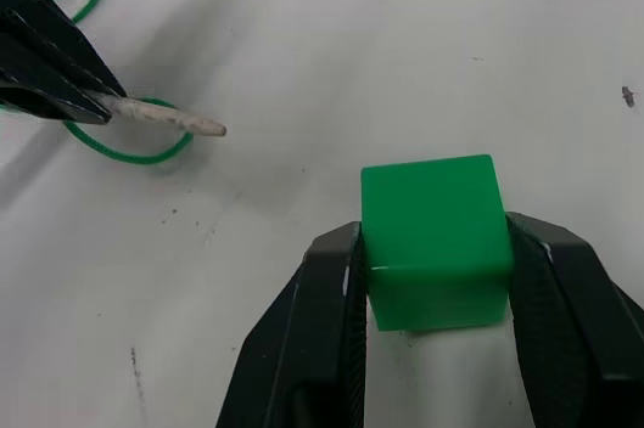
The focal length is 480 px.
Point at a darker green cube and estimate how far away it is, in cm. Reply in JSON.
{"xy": [436, 240], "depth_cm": 8.9}
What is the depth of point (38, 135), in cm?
18.3
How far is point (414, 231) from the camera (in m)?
0.091
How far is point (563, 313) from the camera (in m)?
0.066
